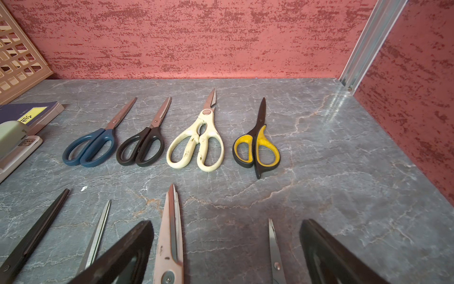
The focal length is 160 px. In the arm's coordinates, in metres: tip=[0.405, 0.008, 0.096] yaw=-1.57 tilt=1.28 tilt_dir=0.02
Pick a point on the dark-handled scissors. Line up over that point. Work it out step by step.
Dark-handled scissors: pixel (256, 139)
Going straight down, the gripper lands at: (228, 265)
Offset right in the image ≈ 0.045 m
Offset up in the image ≈ 0.150 m
Image right, in the arm's axes = (cos(yaw), sin(yaw)) = (cos(-1.57), sin(-1.57)) = (0.001, -1.000)
Image up, in the arm's axes = (-sin(yaw), cos(yaw)) = (1.000, 0.001)
Move = offset right · image right + offset up · image up = 0.045 · (0.001, -1.000) + 0.150 · (1.000, 0.001) = (0.150, -0.045) m
Goal = tip + move = (0.405, 0.008) + (0.150, -0.045) = (0.555, -0.037) m
Length of the move = √(0.150² + (-0.045)²) = 0.157 m
Already lined up (within 0.02 m)? 0.157 ≥ 0.02, so no
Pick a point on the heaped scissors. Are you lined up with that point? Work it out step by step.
Heaped scissors: pixel (98, 137)
Going straight down, the gripper lands at: (228, 265)
Offset right in the image ≈ -0.216 m
Offset up in the image ≈ 0.160 m
Image right, in the arm's axes = (cos(yaw), sin(yaw)) = (cos(-1.57), sin(-1.57)) = (0.001, -1.000)
Image up, in the arm's axes = (-sin(yaw), cos(yaw)) = (1.000, 0.001)
Move = offset right · image right + offset up · image up = -0.216 · (0.001, -1.000) + 0.160 · (1.000, 0.001) = (0.160, 0.216) m
Goal = tip + move = (0.405, 0.008) + (0.160, 0.216) = (0.565, 0.224) m
Length of the move = √(0.160² + 0.216²) = 0.269 m
Lined up (within 0.02 m)? 0.269 ≥ 0.02, so no
